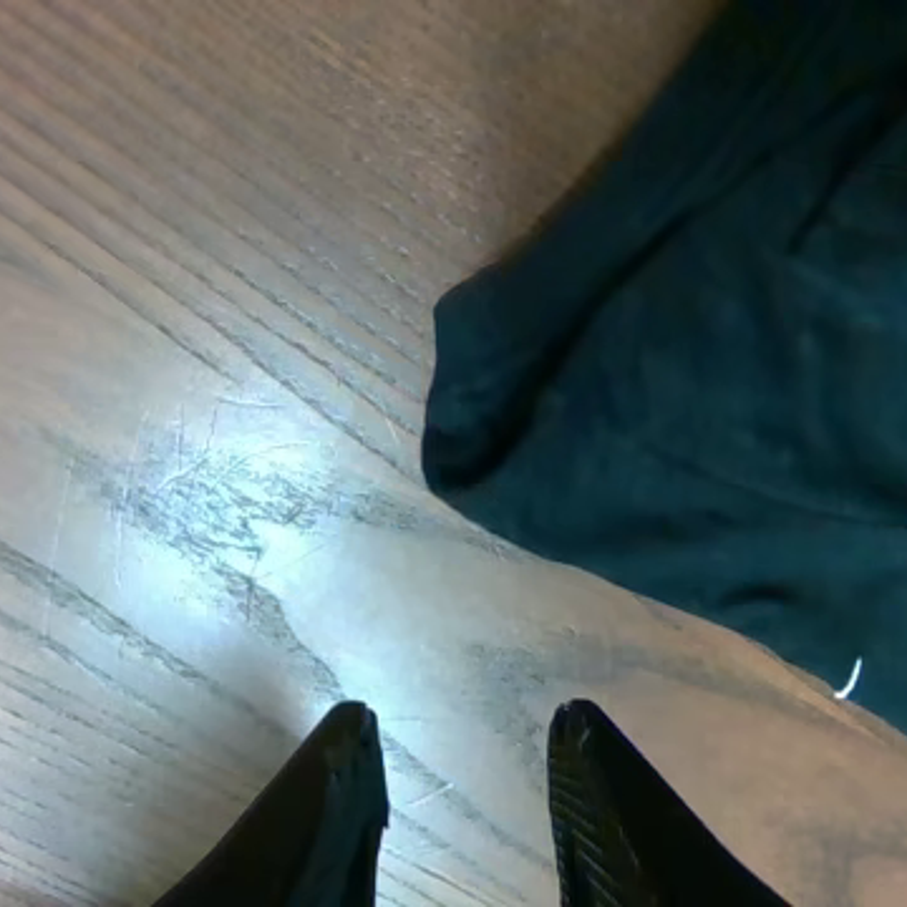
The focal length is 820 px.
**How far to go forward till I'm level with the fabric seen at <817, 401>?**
11.9 cm

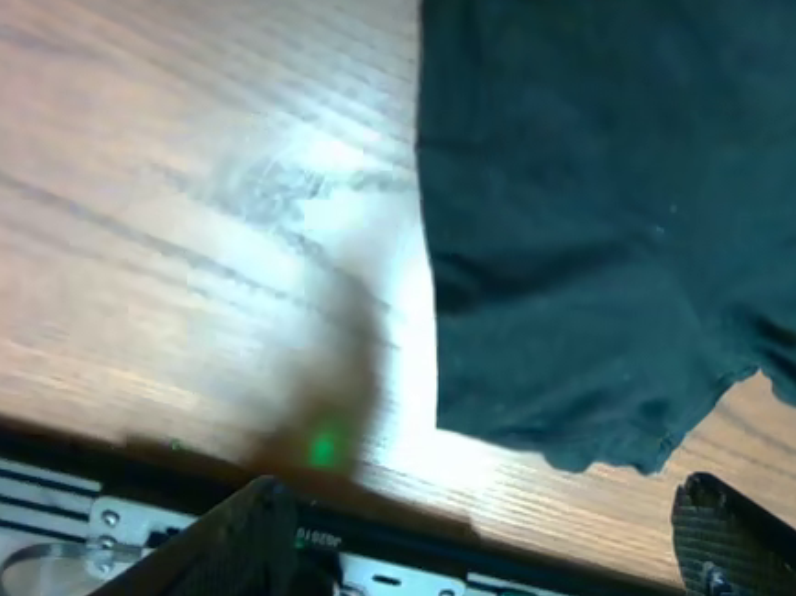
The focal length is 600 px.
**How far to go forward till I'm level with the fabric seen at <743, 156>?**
16.7 cm

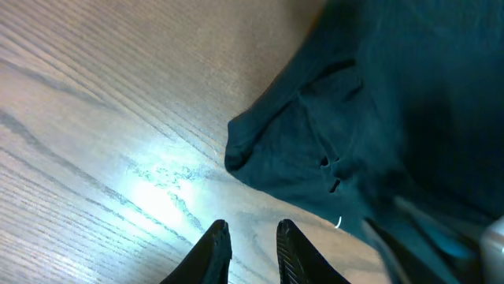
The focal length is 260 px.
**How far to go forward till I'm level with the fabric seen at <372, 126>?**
16.3 cm

